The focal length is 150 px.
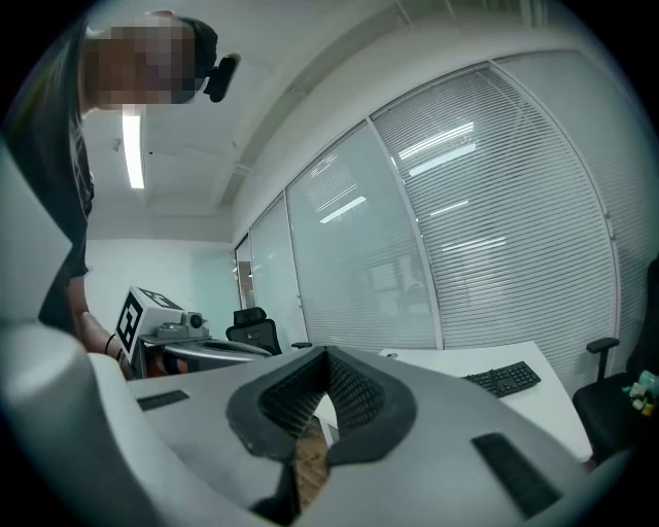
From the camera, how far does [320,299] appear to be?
1.216m

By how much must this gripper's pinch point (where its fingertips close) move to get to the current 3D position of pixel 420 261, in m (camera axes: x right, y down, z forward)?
(0.473, -0.066, 0.631)

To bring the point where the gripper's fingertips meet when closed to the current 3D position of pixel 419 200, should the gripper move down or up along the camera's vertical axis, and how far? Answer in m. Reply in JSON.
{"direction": "up", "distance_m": 0.395}

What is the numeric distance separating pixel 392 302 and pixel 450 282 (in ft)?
1.073

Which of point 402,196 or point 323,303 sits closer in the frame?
point 402,196

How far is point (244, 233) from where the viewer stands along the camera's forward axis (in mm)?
2324

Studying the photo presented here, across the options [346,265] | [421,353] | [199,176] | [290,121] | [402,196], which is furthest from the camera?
[199,176]

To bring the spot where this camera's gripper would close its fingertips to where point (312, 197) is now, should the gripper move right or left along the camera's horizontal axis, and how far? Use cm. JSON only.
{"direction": "left", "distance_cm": 14.7}

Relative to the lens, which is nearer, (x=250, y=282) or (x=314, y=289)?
(x=314, y=289)

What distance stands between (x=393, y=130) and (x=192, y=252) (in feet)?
11.334

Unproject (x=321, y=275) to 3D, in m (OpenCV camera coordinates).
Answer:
(-0.066, 0.085, 1.204)

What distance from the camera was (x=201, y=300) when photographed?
229.6cm

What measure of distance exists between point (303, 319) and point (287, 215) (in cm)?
102.1

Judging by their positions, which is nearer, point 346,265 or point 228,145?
point 346,265

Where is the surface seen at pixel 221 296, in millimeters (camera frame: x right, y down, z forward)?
(-1995, 599, 2497)

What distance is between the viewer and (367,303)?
0.952m

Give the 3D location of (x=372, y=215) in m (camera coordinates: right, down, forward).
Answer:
(0.259, -0.302, 0.918)

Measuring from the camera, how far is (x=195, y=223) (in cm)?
246.5

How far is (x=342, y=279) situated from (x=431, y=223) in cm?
65.5

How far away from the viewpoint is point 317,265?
4.057 ft

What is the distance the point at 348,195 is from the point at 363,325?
0.895 m

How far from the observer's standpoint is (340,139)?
1063mm

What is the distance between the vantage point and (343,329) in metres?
1.073

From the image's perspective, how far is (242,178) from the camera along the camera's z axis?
238.3 cm

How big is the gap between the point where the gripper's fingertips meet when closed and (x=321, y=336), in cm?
123.3

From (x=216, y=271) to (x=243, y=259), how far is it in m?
0.638

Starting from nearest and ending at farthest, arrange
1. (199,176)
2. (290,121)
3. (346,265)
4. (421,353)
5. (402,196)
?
(421,353) → (402,196) → (346,265) → (290,121) → (199,176)
